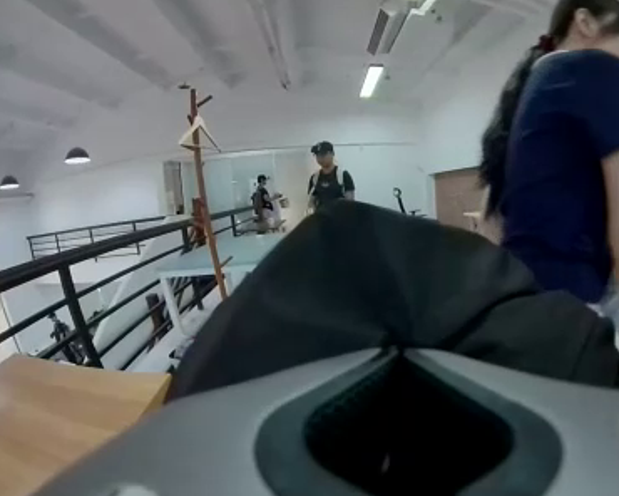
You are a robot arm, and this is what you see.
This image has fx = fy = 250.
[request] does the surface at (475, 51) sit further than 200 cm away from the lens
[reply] Yes
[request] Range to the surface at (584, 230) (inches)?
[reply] 9.0 in
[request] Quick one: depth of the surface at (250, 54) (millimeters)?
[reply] 3851 mm
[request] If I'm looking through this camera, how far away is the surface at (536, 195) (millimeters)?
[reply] 279 mm
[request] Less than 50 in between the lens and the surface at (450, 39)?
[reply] No
